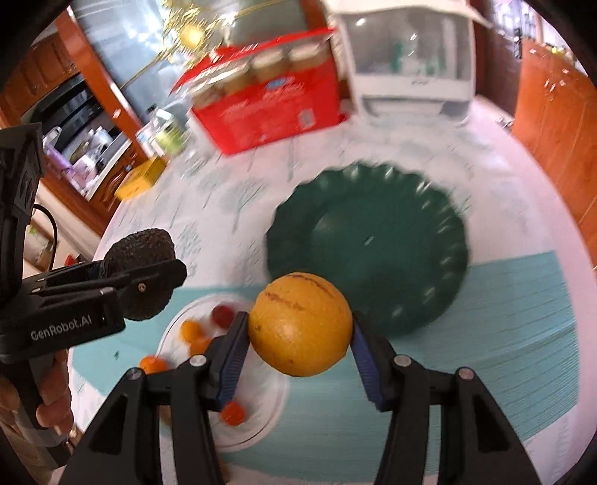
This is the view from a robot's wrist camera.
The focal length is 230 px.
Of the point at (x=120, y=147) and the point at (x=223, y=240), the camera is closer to the point at (x=223, y=240).
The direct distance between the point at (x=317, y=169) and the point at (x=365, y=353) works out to 337 millimeters.
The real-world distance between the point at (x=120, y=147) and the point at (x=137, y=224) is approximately 1403 millimeters.
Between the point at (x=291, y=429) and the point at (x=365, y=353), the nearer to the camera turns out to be the point at (x=365, y=353).
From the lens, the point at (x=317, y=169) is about 365 millimeters away.
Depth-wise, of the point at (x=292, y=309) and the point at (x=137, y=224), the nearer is the point at (x=292, y=309).
